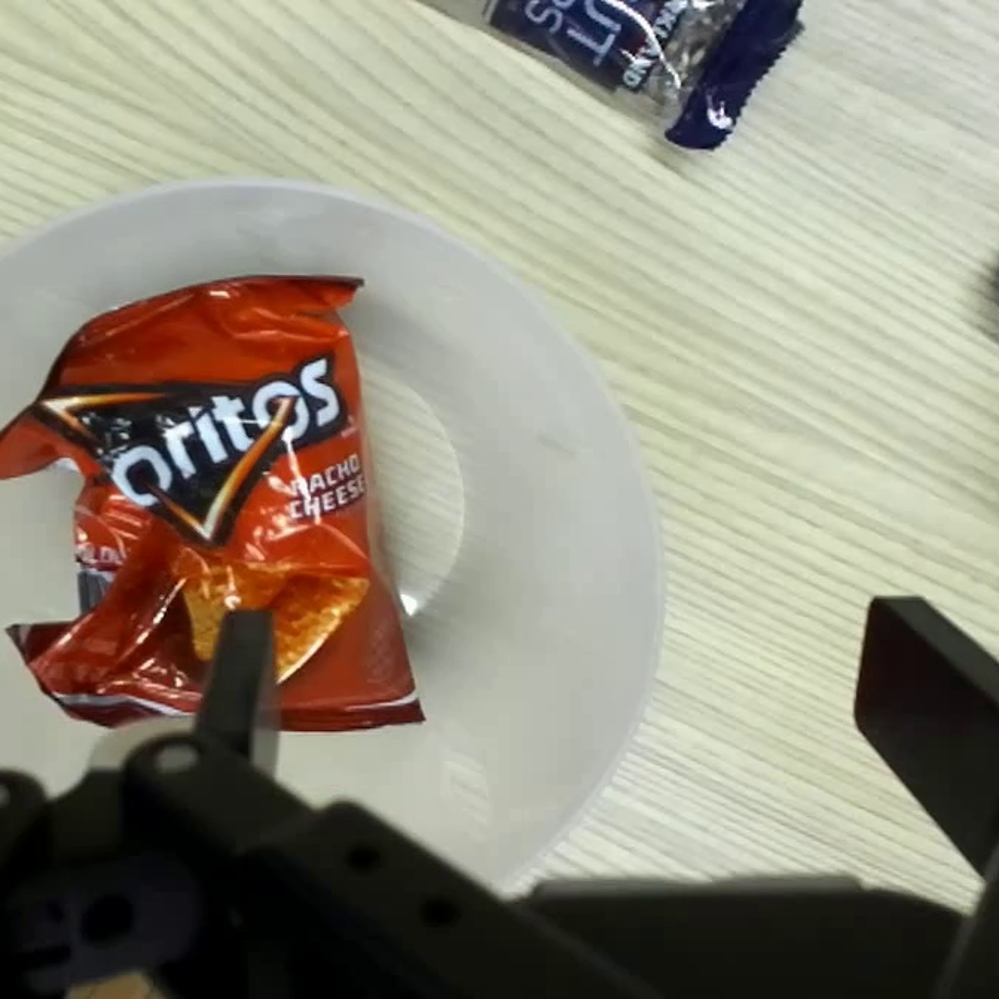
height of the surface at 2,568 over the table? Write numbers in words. five centimetres
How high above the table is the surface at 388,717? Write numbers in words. three centimetres
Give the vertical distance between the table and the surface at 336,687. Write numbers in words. four centimetres
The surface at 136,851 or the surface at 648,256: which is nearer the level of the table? the surface at 648,256
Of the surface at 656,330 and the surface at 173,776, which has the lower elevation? the surface at 656,330
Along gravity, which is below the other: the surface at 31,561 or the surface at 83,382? the surface at 31,561
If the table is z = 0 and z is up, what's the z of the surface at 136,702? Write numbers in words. six centimetres
